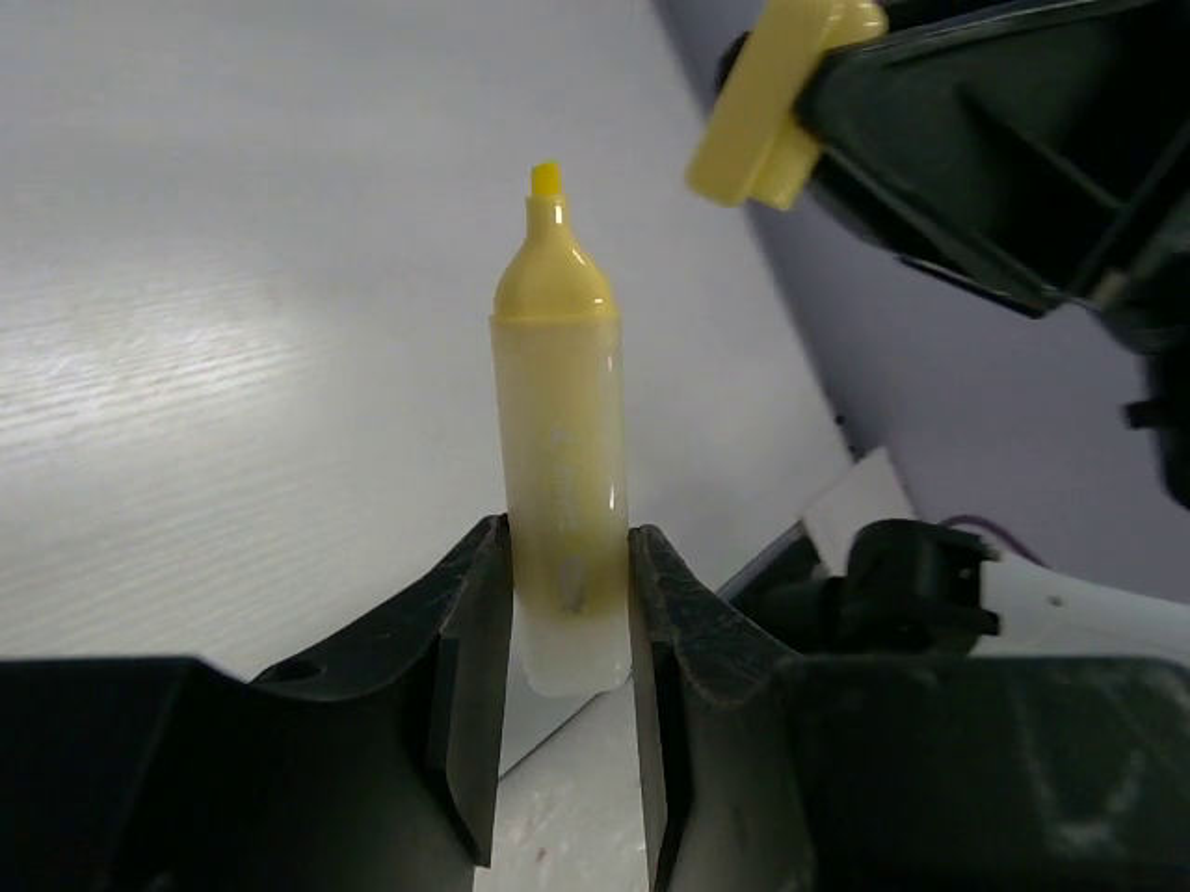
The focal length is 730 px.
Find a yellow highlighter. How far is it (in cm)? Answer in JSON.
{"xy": [555, 320], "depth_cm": 13.1}
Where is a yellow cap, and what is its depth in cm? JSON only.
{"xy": [547, 175], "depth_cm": 13.0}
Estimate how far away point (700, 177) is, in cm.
14.5
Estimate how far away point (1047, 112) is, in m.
0.15
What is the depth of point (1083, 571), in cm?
63.8
